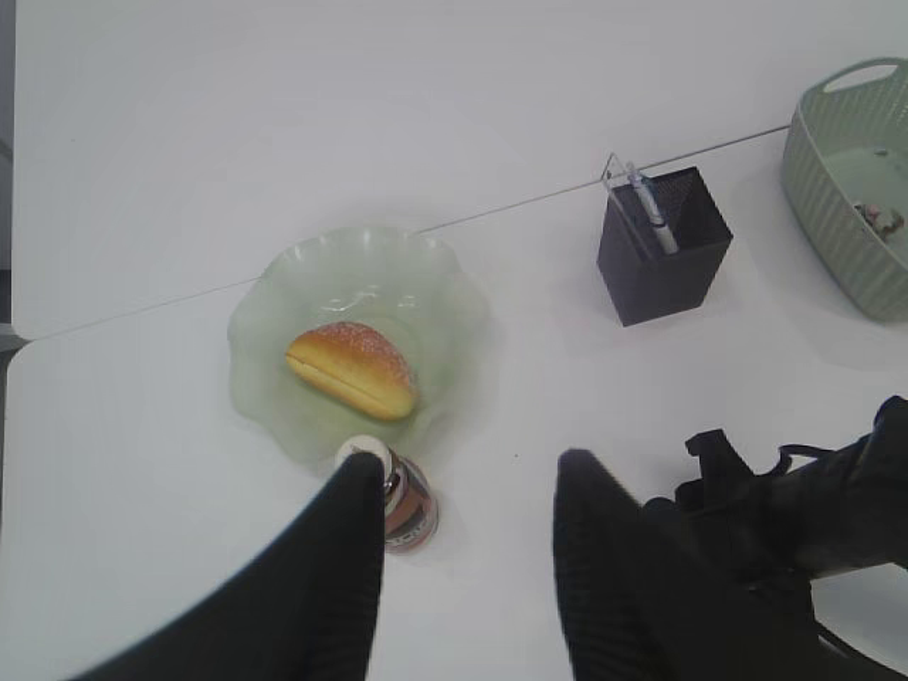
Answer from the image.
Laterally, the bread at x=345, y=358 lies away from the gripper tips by 9 centimetres left.
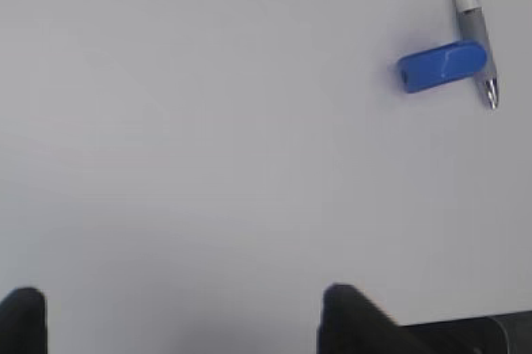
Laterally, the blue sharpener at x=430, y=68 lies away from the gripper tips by 13 centimetres right.
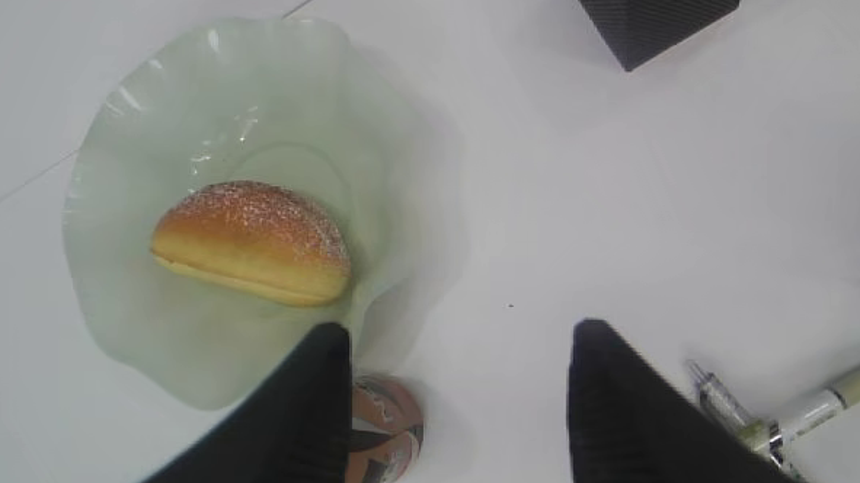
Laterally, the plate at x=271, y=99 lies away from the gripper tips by 11 centimetres left.
